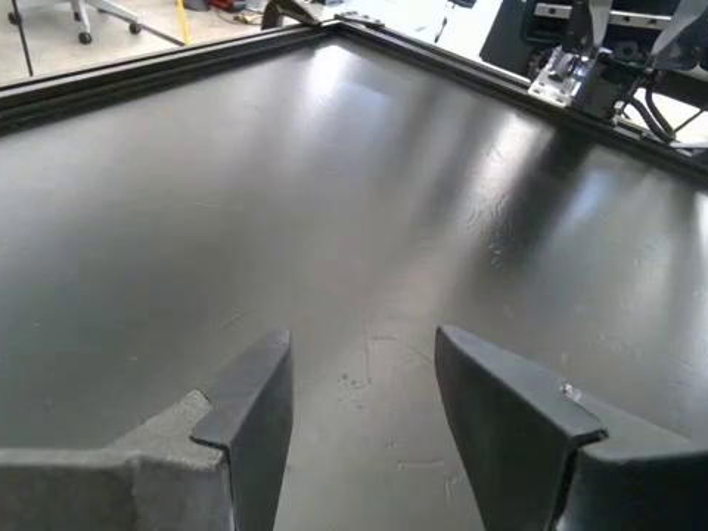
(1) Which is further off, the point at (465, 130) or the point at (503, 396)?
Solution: point at (465, 130)
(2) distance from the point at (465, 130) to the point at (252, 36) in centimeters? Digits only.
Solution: 29.5
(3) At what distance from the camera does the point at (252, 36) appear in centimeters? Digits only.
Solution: 60.4
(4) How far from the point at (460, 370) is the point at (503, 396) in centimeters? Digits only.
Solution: 1.5
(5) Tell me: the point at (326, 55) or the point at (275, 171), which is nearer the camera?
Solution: point at (275, 171)
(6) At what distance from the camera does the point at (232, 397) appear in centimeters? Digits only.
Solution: 6.7
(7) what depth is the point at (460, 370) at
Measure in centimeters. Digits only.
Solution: 9.2
